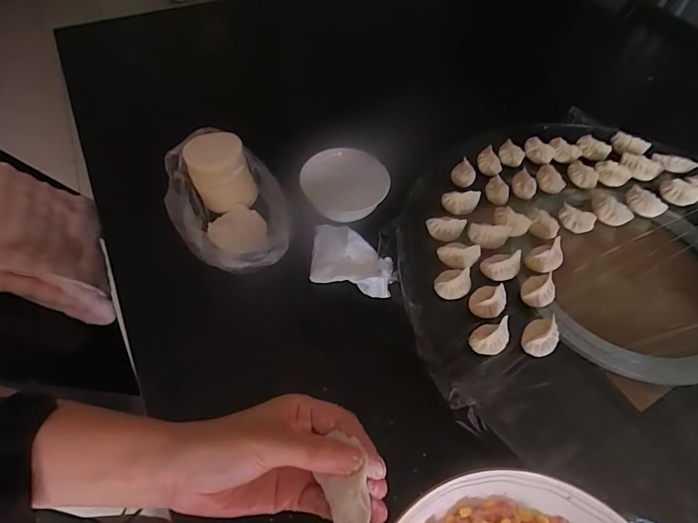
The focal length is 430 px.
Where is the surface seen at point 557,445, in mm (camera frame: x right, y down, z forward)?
(205, 181, 426)

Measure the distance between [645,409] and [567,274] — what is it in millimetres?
175

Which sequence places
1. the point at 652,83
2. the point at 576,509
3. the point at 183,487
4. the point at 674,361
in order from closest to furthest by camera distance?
1. the point at 183,487
2. the point at 576,509
3. the point at 674,361
4. the point at 652,83

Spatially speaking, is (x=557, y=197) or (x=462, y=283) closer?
(x=462, y=283)

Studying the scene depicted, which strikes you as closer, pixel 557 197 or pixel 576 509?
pixel 576 509

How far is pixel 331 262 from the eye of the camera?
1.883ft

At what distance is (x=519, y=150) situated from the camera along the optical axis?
663mm

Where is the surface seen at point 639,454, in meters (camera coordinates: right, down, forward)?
(0.287, 0.190, 0.428)

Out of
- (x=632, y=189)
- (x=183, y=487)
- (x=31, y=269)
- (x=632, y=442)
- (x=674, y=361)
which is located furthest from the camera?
(x=632, y=189)

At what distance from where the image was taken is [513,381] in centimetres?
46.5

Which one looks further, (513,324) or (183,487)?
(513,324)

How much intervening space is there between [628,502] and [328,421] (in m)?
0.33

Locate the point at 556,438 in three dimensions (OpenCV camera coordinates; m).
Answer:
(0.206, 0.175, 0.431)

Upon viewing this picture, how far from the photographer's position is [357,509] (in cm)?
22.3

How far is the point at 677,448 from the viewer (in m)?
0.44

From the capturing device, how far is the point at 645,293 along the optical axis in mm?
550

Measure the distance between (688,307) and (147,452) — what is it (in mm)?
612

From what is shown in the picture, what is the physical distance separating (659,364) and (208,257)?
554 millimetres

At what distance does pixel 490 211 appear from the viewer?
0.61 meters

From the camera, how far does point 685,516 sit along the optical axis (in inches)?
15.63

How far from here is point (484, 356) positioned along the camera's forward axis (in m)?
0.48

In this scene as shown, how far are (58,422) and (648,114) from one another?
5.692 feet

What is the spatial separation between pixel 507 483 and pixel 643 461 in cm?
16.3
